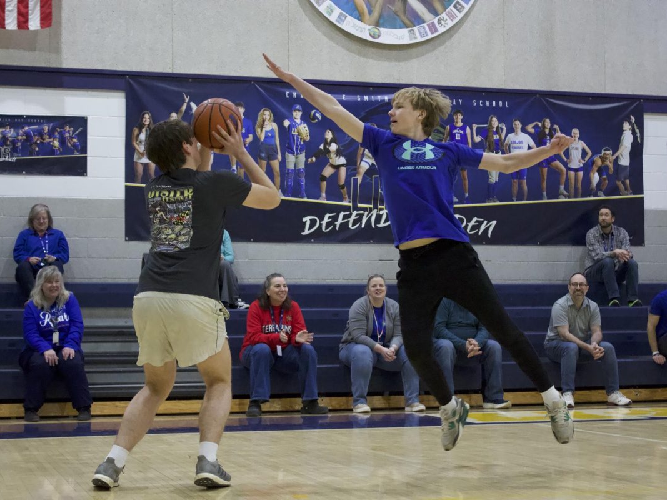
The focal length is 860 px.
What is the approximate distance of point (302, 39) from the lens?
34.6 feet

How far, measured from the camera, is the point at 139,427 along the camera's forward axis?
3.82 metres

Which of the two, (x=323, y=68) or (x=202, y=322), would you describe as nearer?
(x=202, y=322)

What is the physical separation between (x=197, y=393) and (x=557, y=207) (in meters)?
5.42

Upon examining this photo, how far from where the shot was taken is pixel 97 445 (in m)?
5.37

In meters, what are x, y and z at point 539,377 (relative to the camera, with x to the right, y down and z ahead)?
(0.99, 0.62, 4.13)

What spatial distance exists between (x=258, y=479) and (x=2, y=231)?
6.78 m

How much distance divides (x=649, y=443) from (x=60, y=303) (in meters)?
5.30

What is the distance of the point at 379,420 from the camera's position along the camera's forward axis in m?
7.04

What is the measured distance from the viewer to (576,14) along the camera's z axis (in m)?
11.3

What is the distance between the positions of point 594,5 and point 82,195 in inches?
277

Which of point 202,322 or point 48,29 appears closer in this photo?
point 202,322

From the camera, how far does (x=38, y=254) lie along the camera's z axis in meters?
9.23

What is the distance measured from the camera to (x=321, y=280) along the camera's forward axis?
34.4ft

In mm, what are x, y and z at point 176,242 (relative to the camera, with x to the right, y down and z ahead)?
(-684, -31, 3757)

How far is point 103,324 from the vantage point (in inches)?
360

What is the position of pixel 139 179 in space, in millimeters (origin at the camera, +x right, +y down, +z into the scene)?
(-2247, -816, 9991)

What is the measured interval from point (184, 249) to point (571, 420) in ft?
6.71

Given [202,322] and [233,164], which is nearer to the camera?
[202,322]

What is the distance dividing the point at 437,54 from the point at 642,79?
9.51ft

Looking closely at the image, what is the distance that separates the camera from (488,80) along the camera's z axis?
36.2 feet

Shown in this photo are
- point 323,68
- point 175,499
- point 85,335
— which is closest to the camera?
point 175,499

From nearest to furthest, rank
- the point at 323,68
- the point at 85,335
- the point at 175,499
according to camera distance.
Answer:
the point at 175,499 < the point at 85,335 < the point at 323,68
